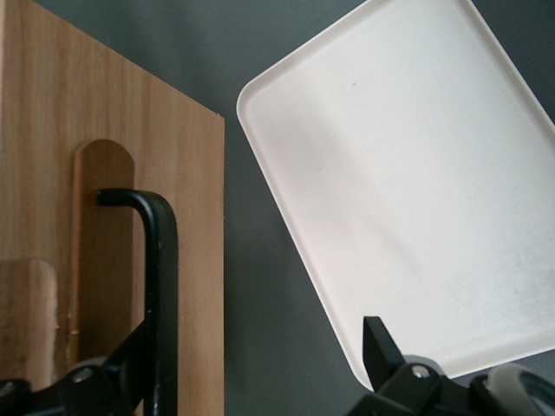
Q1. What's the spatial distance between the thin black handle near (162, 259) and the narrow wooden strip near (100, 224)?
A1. Around 4 centimetres.

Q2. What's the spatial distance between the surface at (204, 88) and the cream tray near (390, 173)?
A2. Around 27 centimetres.

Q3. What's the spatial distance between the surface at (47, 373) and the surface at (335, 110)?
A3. Around 34 centimetres.

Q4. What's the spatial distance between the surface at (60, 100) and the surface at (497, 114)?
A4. Around 35 centimetres.

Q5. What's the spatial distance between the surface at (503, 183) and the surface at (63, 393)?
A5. Around 36 centimetres.

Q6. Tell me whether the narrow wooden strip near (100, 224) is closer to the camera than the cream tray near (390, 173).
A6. yes

